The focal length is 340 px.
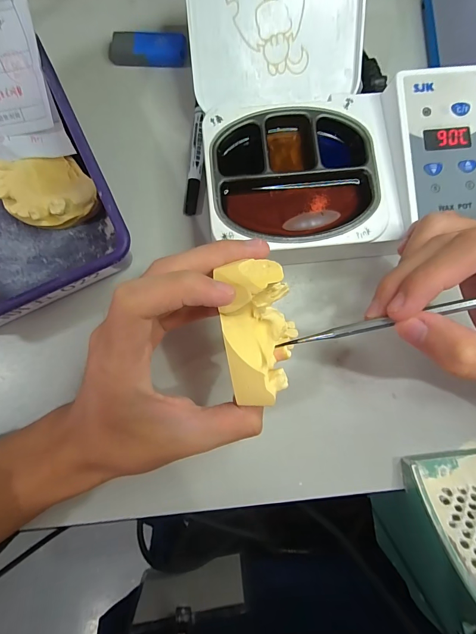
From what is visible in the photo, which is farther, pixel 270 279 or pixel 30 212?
pixel 30 212

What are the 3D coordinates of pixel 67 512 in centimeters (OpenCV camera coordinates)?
(-12.1, 13.6, 24.8)

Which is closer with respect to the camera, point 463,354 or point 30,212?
point 463,354

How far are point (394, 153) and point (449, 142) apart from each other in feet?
0.106

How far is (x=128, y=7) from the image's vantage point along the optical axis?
273mm

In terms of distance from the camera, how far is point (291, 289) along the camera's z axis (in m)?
0.266

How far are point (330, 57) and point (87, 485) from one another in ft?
1.073

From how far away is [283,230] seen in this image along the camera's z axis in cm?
23.3

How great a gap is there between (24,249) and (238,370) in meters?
0.199

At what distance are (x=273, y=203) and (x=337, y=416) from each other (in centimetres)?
16.5

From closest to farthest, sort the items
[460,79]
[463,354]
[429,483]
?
[463,354]
[460,79]
[429,483]

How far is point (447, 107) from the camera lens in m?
0.211

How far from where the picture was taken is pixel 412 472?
0.825 ft

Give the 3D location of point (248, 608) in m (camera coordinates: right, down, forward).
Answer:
(0.007, 0.238, 0.305)

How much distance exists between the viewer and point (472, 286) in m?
0.213

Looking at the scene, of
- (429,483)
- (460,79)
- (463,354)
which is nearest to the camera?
(463,354)

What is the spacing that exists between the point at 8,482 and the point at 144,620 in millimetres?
200

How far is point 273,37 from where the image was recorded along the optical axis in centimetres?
22.5

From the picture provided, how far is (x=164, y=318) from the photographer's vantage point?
8.12 inches

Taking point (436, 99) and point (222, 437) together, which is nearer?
point (222, 437)

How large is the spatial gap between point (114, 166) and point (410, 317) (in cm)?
22.9

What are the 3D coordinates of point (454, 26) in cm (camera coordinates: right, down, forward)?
(16.8, -22.6, 24.5)

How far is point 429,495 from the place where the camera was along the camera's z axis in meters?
0.244
